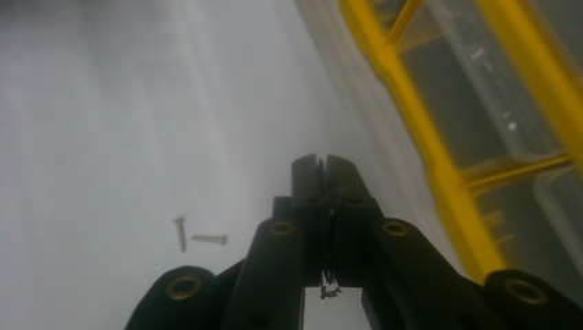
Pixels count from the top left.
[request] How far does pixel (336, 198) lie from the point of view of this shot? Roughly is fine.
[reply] 0.08 m
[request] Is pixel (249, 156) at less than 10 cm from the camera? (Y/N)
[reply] N
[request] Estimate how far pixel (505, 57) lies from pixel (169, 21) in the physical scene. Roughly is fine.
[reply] 0.25 m
